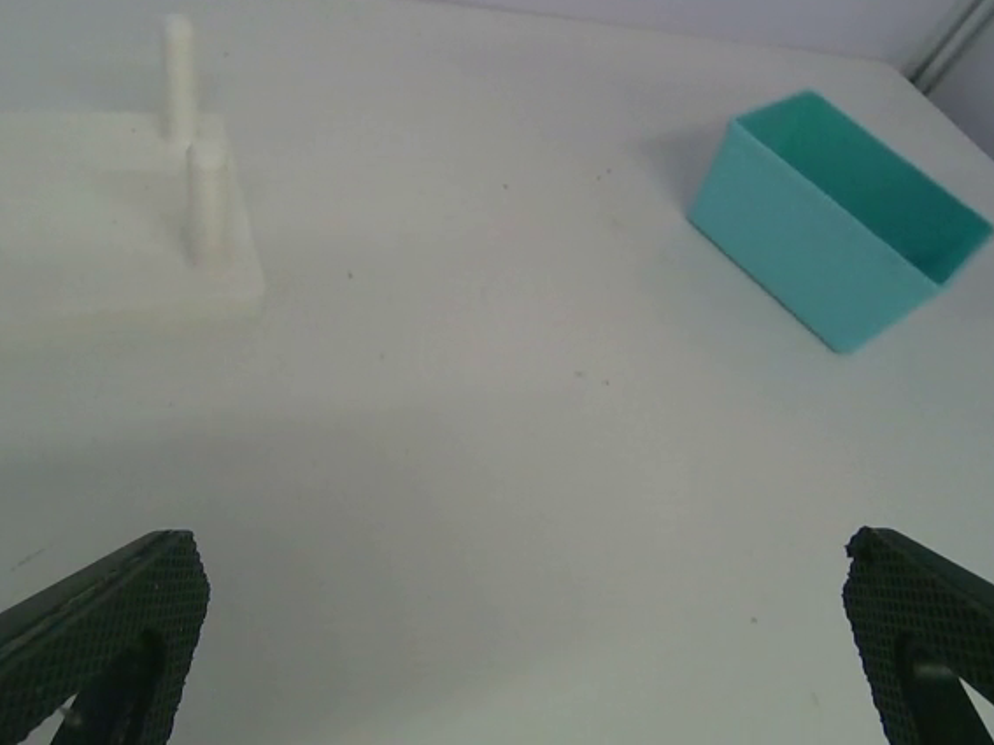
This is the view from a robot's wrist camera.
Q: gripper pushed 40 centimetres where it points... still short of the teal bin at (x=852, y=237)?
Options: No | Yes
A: No
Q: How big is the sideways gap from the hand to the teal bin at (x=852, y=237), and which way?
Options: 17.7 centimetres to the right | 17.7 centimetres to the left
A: 17.7 centimetres to the right
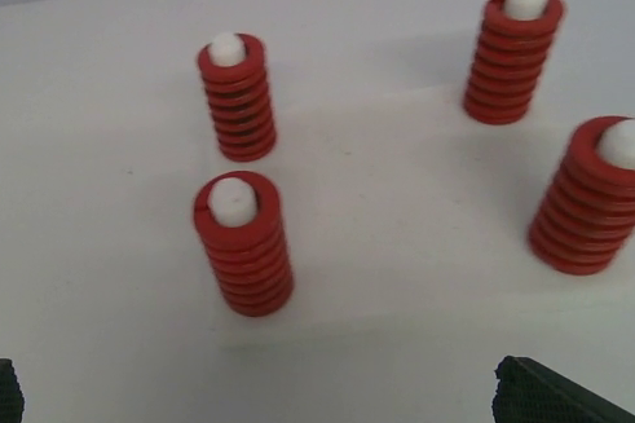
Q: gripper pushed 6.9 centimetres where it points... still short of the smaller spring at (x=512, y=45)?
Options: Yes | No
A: Yes
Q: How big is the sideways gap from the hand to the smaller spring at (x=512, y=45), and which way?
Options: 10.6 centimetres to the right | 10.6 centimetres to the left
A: 10.6 centimetres to the right
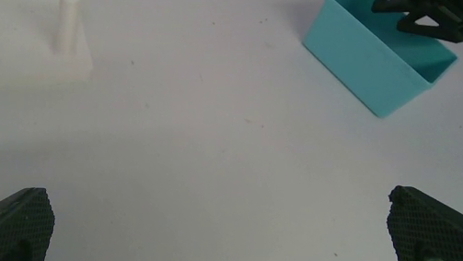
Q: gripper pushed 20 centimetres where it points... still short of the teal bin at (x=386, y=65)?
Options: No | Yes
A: Yes
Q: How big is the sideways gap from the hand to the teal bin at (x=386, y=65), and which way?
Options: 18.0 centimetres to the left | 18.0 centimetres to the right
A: 18.0 centimetres to the right
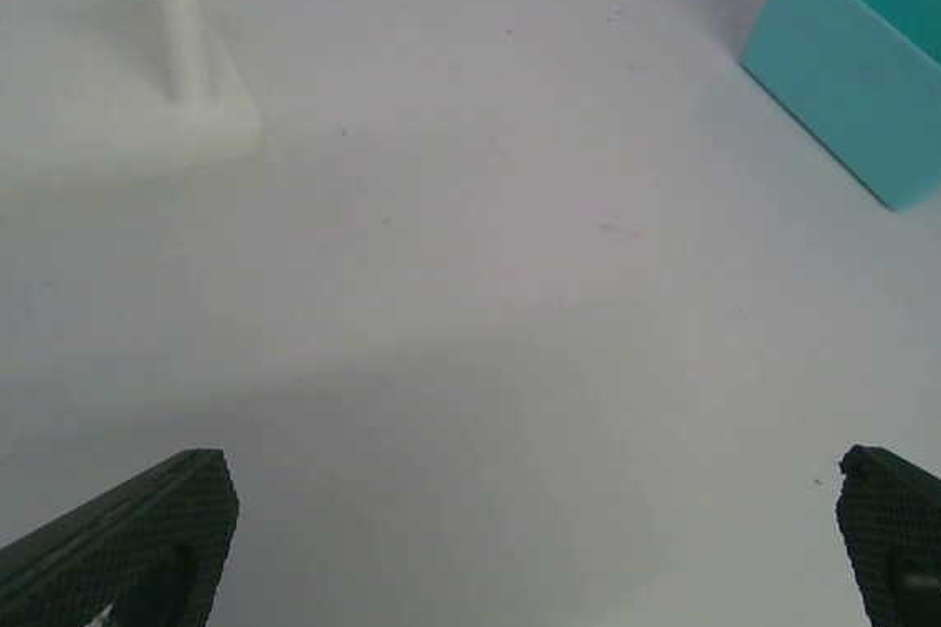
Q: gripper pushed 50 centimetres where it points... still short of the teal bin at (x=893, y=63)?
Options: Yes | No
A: No
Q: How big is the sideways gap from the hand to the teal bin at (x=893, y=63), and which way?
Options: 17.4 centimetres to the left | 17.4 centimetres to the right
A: 17.4 centimetres to the right
